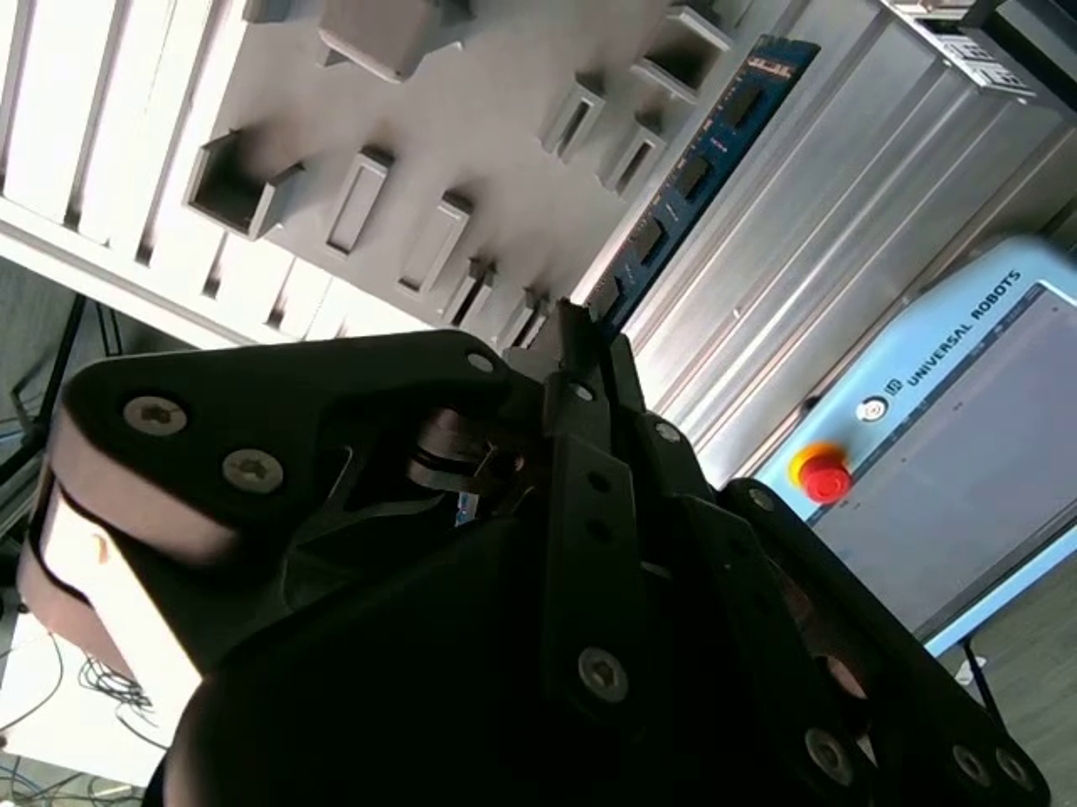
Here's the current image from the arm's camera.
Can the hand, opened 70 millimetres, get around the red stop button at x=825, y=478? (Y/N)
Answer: Y
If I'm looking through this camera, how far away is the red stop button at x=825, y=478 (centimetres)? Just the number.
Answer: 39.9
